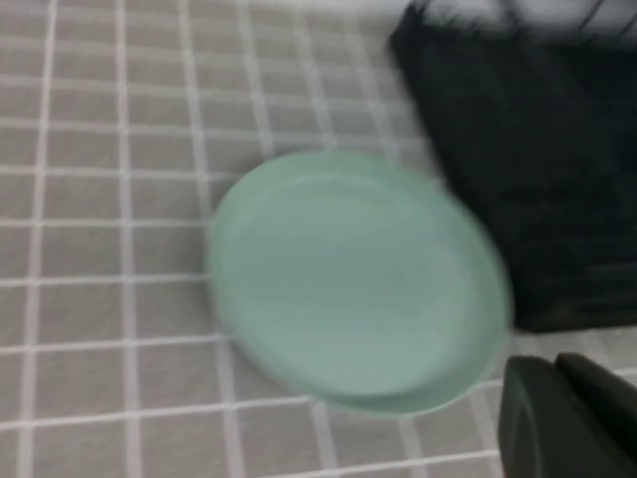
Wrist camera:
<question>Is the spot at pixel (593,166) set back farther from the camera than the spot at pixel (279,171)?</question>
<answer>yep</answer>
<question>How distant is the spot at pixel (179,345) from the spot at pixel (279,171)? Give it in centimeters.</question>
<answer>around 14.6 cm</answer>
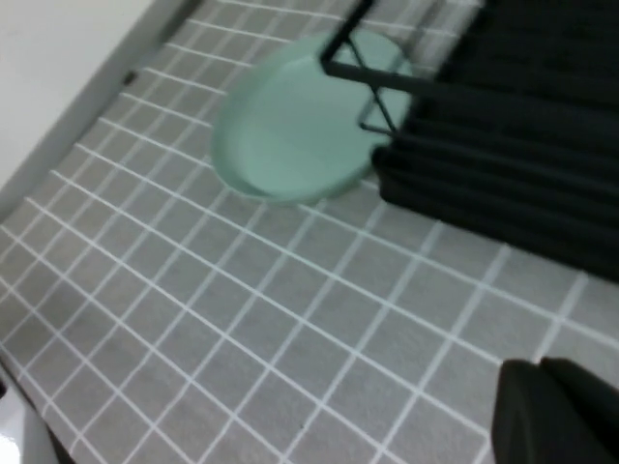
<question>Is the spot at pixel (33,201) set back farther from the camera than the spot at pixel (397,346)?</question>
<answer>yep</answer>
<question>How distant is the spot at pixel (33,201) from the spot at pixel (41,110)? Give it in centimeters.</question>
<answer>around 12.0 cm</answer>
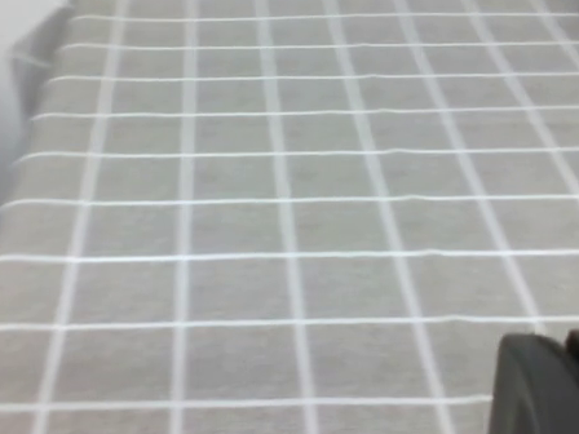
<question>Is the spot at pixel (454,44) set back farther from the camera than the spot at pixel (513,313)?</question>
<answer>yep</answer>
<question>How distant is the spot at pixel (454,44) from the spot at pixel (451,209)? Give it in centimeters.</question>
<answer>around 17.2 cm</answer>
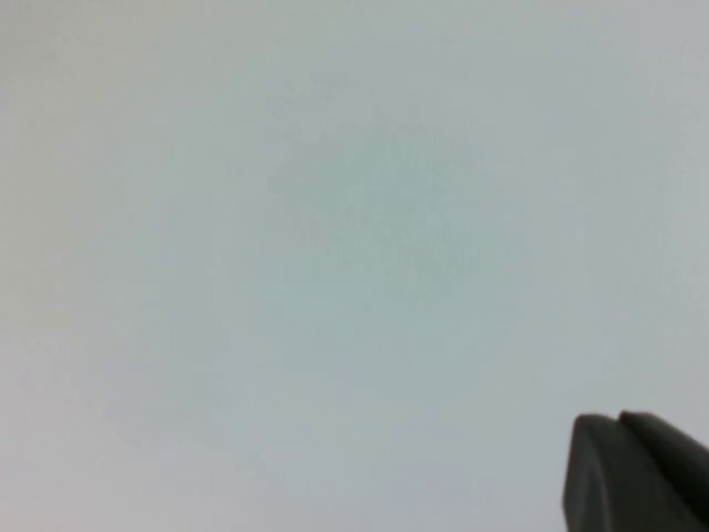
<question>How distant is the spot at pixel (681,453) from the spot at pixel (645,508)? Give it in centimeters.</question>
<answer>around 1.9 cm</answer>
